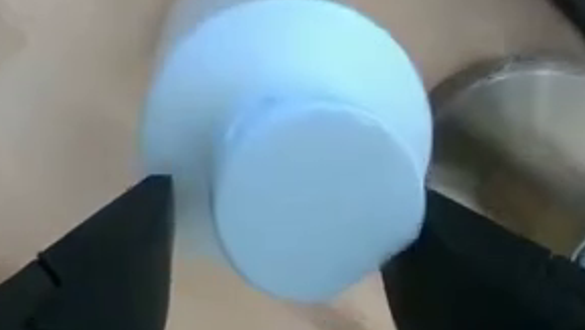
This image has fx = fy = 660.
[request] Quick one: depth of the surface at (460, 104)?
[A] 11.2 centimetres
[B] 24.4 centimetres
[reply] [B]
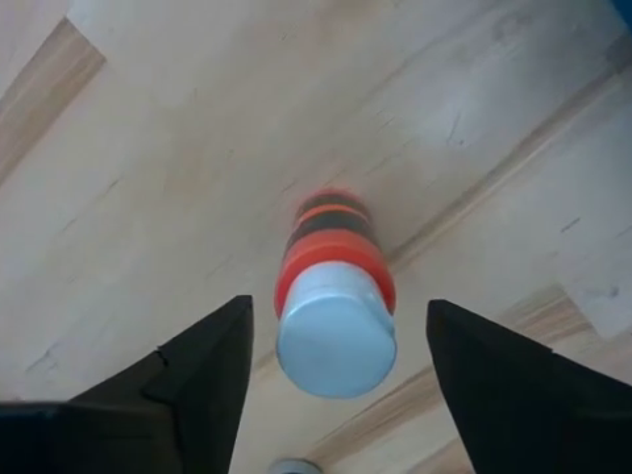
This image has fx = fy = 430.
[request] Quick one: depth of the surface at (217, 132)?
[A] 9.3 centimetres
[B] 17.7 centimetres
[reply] [B]
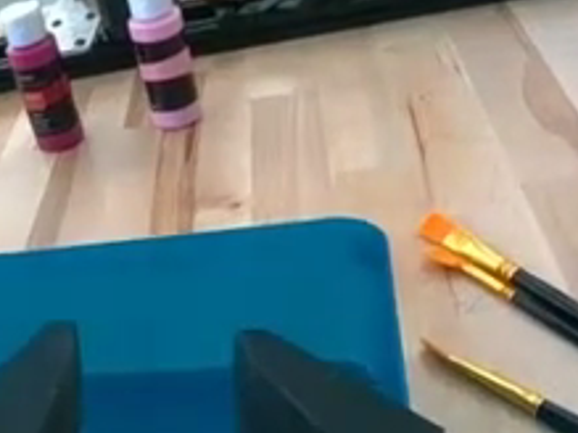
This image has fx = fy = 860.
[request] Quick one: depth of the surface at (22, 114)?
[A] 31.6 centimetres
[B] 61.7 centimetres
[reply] [B]
